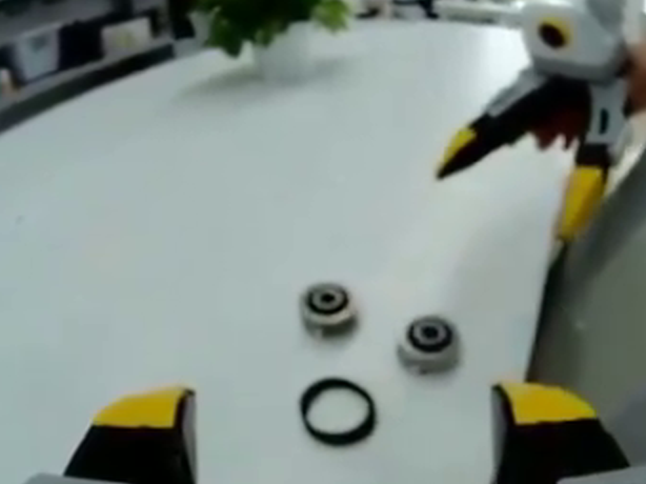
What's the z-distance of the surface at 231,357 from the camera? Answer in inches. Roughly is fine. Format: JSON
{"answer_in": 11}
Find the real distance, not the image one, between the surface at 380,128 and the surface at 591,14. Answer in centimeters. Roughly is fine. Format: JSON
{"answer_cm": 40}
